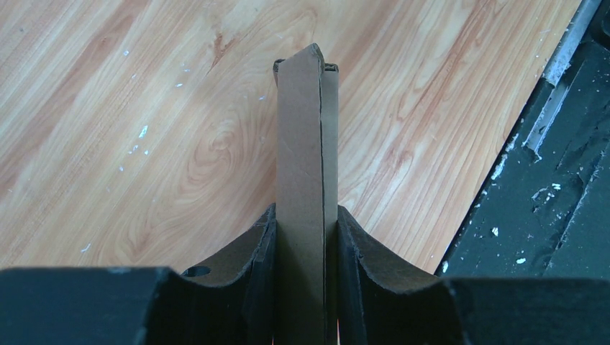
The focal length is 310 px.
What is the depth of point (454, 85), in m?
0.221
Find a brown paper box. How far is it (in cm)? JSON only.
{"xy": [306, 77], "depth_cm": 11.4}
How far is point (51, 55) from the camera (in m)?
0.196
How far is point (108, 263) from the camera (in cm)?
18.9
